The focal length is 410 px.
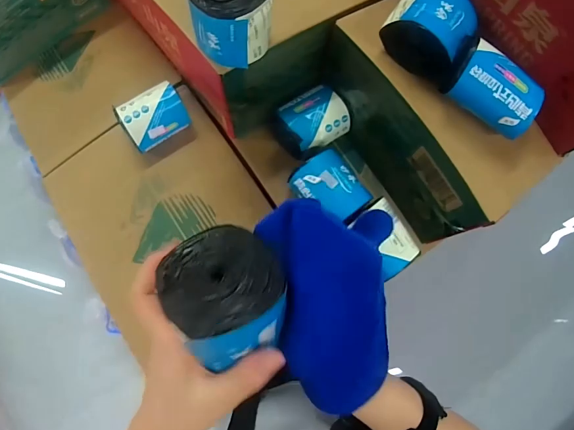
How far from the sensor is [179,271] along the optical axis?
229 mm

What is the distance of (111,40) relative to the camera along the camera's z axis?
59.0 cm

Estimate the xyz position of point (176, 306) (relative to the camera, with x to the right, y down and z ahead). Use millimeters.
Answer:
(-61, 51, 215)

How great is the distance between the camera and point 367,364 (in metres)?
0.252

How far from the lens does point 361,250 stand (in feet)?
0.802

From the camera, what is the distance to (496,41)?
37.2 cm

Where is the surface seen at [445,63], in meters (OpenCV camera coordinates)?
(0.155, -0.148, 0.350)

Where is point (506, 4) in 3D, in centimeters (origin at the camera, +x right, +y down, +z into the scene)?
(23.0, -22.1, 33.0)

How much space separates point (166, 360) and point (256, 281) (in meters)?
0.089

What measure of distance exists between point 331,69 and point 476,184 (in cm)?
22.7

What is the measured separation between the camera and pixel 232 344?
0.727 ft

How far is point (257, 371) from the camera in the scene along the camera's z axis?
0.231 m

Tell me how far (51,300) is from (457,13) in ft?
5.334

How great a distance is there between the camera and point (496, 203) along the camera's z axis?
0.376m

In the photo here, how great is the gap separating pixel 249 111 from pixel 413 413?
15.54 inches

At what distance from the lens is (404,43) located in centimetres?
36.2

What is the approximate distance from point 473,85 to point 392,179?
0.675ft
